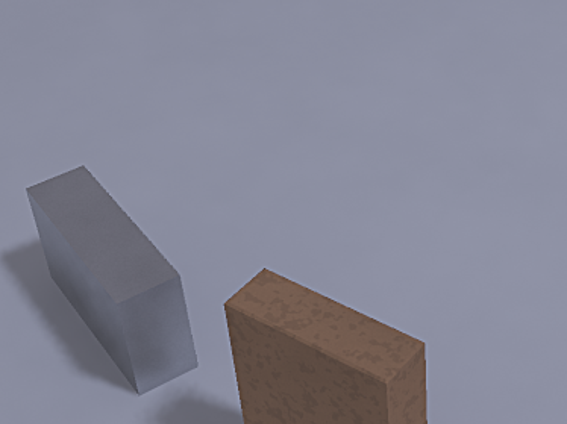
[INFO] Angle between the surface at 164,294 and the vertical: 0 degrees
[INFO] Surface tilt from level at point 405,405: 90 degrees
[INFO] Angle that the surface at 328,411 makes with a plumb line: 0 degrees
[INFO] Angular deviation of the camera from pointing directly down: 52 degrees
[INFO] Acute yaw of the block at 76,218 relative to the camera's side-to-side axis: 59 degrees
